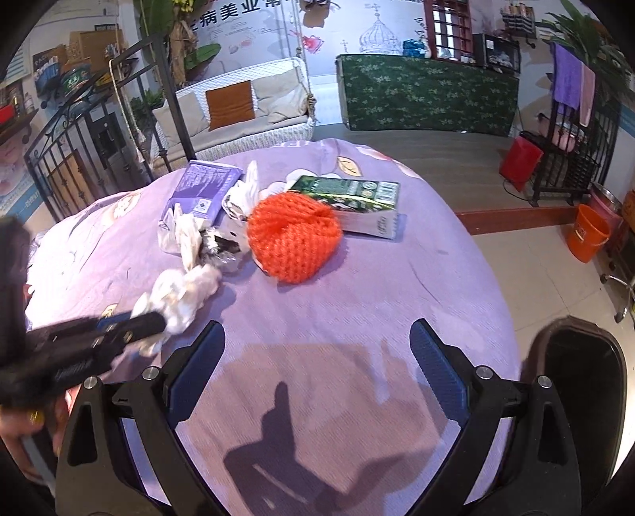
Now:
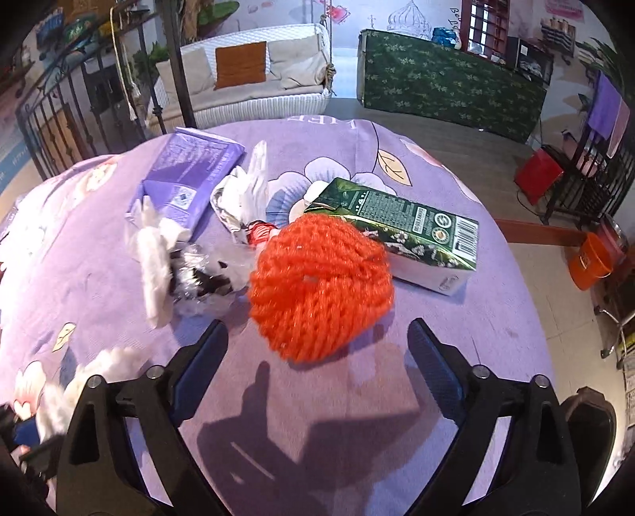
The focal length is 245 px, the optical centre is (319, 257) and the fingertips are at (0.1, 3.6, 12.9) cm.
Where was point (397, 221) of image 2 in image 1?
[338, 190]
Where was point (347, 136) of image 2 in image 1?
[315, 151]
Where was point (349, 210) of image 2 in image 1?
[308, 191]
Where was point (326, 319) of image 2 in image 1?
[294, 245]
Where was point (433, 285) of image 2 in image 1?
[375, 231]
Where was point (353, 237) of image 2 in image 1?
[307, 201]
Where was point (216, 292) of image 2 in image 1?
[229, 250]
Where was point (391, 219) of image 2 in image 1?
[334, 190]
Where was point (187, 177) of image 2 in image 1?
[203, 193]
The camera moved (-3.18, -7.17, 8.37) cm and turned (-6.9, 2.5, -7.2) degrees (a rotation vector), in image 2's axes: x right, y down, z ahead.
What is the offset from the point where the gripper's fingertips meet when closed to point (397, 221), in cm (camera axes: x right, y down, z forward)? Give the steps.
Match in image 1: (338, 190)
Lens distortion: small
Corrected for the turn = (338, 190) rotated by (6.9, -2.5, 7.2) degrees = (338, 160)
Parallax in y = 160 - 221 = -61 px
Pixels from centre = 160 - 257 = -97 px
Depth = (focal length * move down - pixels from centre * move ahead) / parallax = (245 * (-7.17) - (-97) * 8.37) / (-61) = (-1756.65 - (-811.89)) / (-61) = -944.76 / (-61) = 15.5 cm
Right of the camera ~ 5.2 cm
Down from the camera ~ -2.4 cm
From the fingertips = (right, down, depth) - fingertips = (5.2, -2.4, 15.5) - (0.1, 3.6, 12.9) = (5.1, -6.0, 2.6) cm
Is that point where the fingertips would close? no
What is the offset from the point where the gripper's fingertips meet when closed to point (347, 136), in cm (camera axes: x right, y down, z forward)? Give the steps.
Match in image 1: (315, 151)
Lens distortion: too large to triangulate
Depth by eye ~ 27.9 cm
Right of the camera ~ 3.5 cm
Down from the camera ~ -15.2 cm
From the fingertips = (right, down, depth) - fingertips = (3.5, -15.2, 27.9) - (0.1, 3.6, 12.9) = (3.4, -18.8, 15.0) cm
Is that point where the fingertips would close? no
